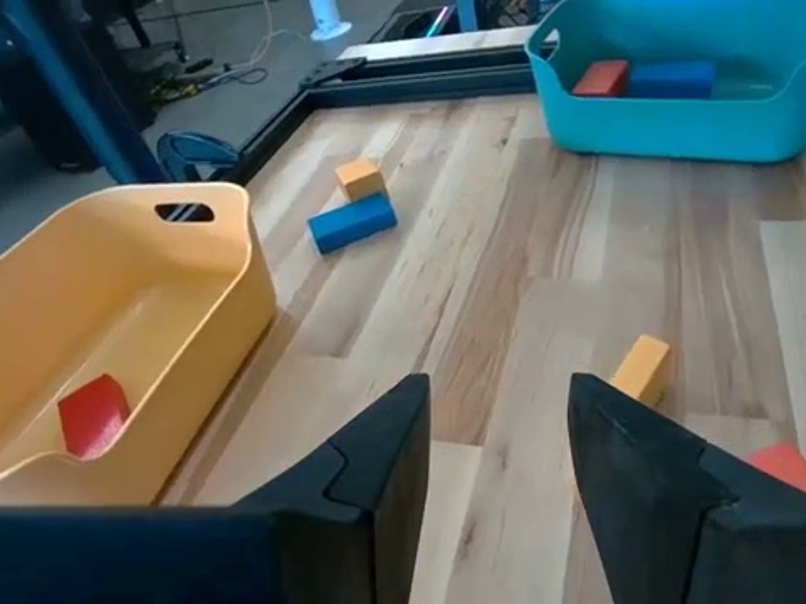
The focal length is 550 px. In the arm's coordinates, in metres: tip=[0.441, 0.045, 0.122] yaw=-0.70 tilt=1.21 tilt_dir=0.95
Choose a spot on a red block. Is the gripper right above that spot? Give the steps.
Red block: pixel (94, 411)
Going straight down, the gripper lands: below the picture
Error right in the picture ≈ -0.235 m
Error up in the picture ≈ 0.113 m
Picture right, in the arm's axes = (cos(yaw), sin(yaw)) = (cos(-0.70), sin(-0.70)) = (0.765, -0.644)
Picture up, in the arm's axes = (-sin(yaw), cos(yaw)) = (0.644, 0.765)
Move = error right × picture right + error up × picture up = -0.235 × (0.765, -0.644) + 0.113 × (0.644, 0.765) = (-0.107, 0.238) m
New position = tip + move = (0.441, 0.045) + (-0.107, 0.238) = (0.334, 0.283) m
Distance to move = √((-0.107)² + 0.238²) = 0.261 m
Lined up (within 0.02 m)? 0.261 ≥ 0.02, so no
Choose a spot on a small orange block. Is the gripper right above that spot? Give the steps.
Small orange block: pixel (640, 380)
Going straight down, the gripper lands: below the picture
Error right in the picture ≈ 0.047 m
Error up in the picture ≈ 0.081 m
Picture right, in the arm's axes = (cos(yaw), sin(yaw)) = (cos(-0.70), sin(-0.70)) = (0.765, -0.644)
Picture up, in the arm's axes = (-sin(yaw), cos(yaw)) = (0.644, 0.765)
Move = error right × picture right + error up × picture up = 0.047 × (0.765, -0.644) + 0.081 × (0.644, 0.765) = (0.088, 0.032) m
New position = tip + move = (0.441, 0.045) + (0.088, 0.032) = (0.529, 0.077) m
Distance to move = √(0.088² + 0.032²) = 0.094 m
Lined up (within 0.02 m)? 0.094 ≥ 0.02, so no
